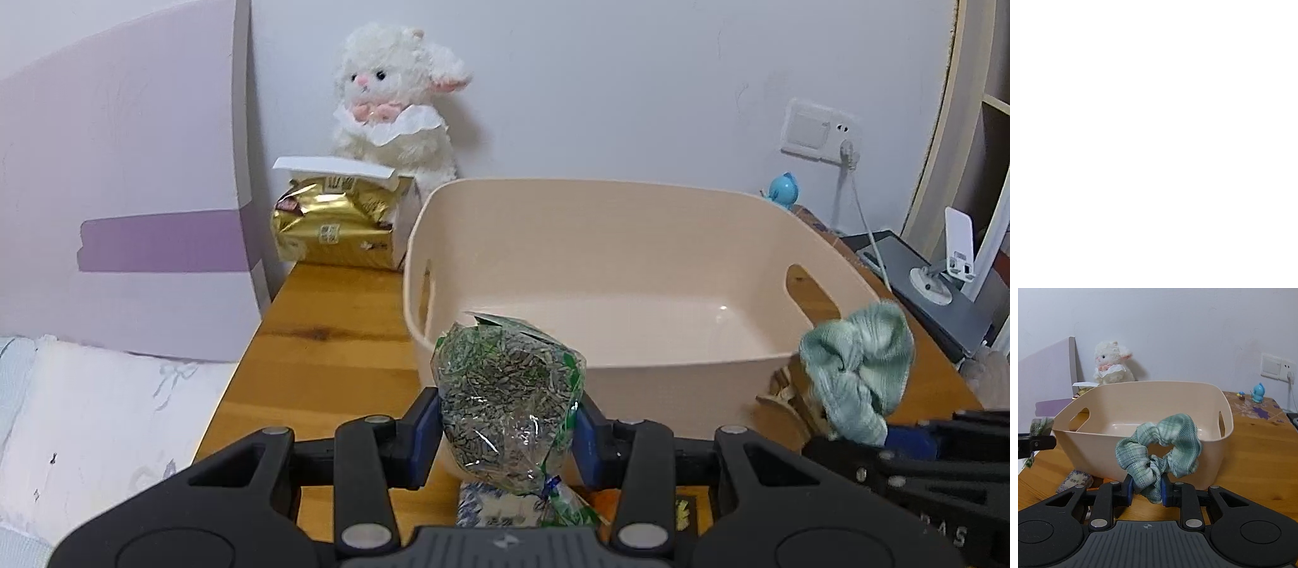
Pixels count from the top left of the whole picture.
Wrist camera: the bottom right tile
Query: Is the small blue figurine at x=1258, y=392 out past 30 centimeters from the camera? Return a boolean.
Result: true
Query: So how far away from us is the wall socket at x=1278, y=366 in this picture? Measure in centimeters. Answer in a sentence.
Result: Relative to the camera, the wall socket at x=1278, y=366 sits at a depth of 46.8 centimeters.
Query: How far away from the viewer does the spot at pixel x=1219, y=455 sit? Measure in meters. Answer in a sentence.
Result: The spot at pixel x=1219, y=455 has a depth from the camera of 0.197 meters.
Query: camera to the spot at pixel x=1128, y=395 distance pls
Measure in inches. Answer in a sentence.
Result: The distance from the camera to the spot at pixel x=1128, y=395 is 15.1 inches.
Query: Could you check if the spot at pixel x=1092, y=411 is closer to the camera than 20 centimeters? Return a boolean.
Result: false
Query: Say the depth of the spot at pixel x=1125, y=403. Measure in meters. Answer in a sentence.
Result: In camera coordinates, the spot at pixel x=1125, y=403 has a depth of 0.394 meters.
